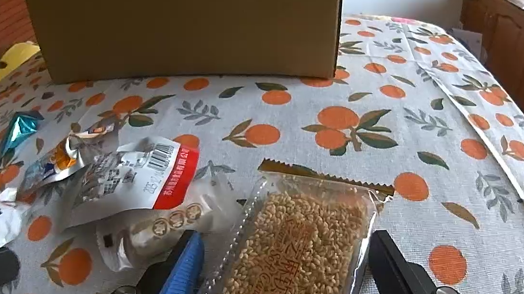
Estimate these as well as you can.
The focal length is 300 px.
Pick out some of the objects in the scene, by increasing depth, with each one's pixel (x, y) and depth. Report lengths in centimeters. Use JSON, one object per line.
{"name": "clear plastic snack packet", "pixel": [136, 238], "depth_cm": 10.9}
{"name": "clear plastic snack packet", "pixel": [155, 172], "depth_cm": 12.7}
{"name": "clear plastic snack packet", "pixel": [75, 152], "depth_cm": 14.2}

